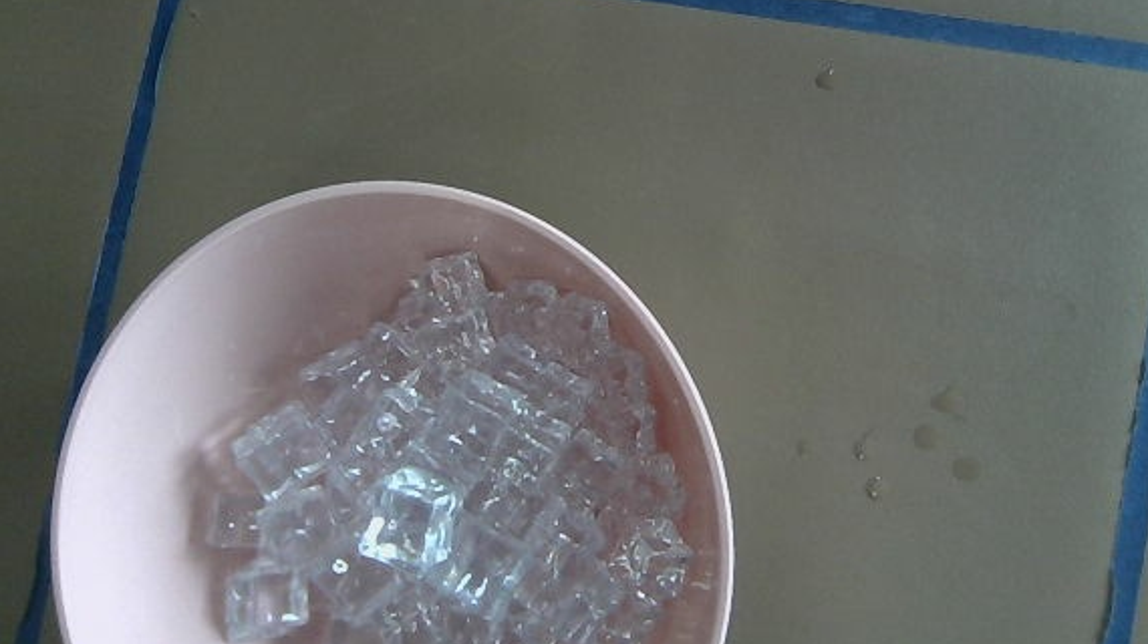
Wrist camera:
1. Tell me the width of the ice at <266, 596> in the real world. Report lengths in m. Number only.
0.028
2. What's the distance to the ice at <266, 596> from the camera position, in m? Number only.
0.320
